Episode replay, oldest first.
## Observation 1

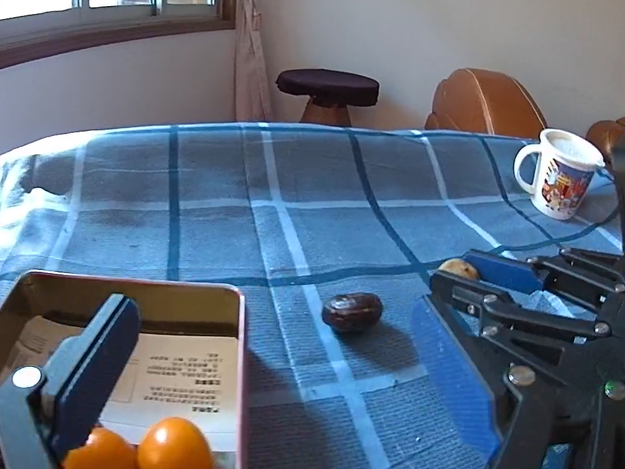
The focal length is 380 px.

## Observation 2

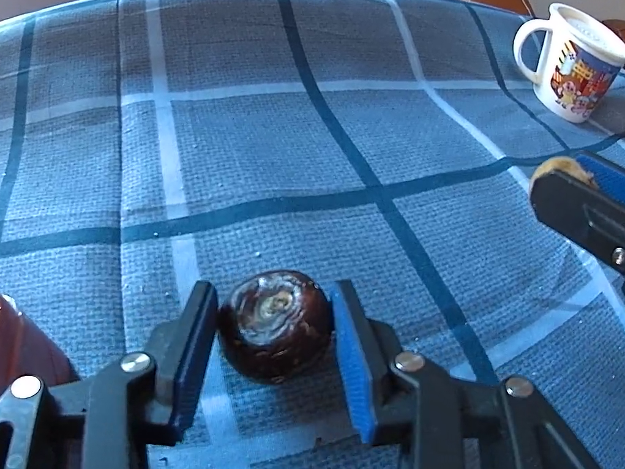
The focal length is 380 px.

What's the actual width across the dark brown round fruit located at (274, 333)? 3.8 cm
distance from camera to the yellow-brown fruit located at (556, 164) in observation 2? 10.1 cm
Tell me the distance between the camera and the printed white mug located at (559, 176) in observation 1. 37.6 cm
